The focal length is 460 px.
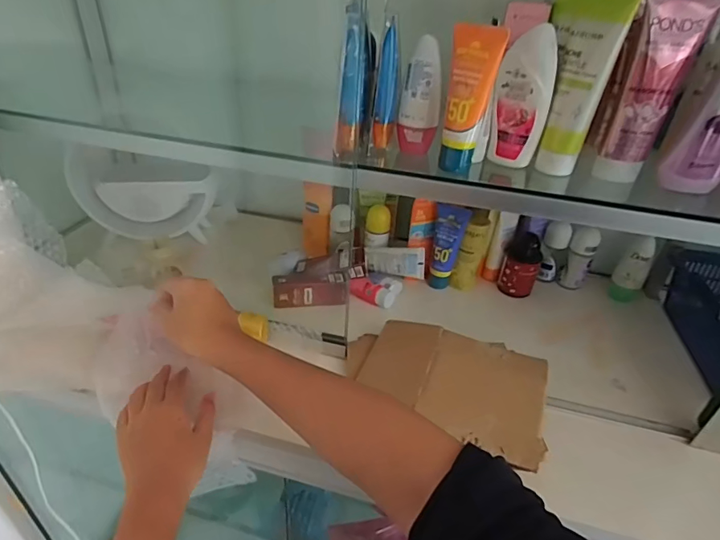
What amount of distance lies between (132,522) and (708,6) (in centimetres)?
64.2

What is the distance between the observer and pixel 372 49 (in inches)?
18.82

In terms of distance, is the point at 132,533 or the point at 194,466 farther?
the point at 194,466

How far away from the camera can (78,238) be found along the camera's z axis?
74.6 cm

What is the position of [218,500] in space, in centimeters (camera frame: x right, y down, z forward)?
(-36.7, 59.5, 113.8)

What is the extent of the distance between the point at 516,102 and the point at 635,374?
0.39 metres

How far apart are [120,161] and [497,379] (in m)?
0.80

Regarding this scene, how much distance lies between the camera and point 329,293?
683 mm

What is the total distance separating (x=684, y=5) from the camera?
42.5 centimetres

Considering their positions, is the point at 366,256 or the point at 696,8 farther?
the point at 366,256

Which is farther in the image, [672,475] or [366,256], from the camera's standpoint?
[366,256]

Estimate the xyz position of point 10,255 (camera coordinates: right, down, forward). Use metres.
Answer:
(-0.396, -0.016, 0.509)

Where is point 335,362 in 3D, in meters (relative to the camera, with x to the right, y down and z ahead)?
(-0.033, 0.122, 0.590)

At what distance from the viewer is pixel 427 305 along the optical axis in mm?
743

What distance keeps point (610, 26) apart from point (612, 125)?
0.09 meters

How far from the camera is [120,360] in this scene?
1.618 ft

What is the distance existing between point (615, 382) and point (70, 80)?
939 millimetres

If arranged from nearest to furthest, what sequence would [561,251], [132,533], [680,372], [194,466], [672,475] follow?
[132,533] < [194,466] < [672,475] < [680,372] < [561,251]

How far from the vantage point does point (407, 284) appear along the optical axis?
74.5 cm

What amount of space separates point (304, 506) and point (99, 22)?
0.94 m

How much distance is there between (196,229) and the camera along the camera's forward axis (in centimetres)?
80.0

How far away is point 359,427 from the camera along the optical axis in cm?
35.1

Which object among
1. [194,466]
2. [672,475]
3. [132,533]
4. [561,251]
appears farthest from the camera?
[561,251]
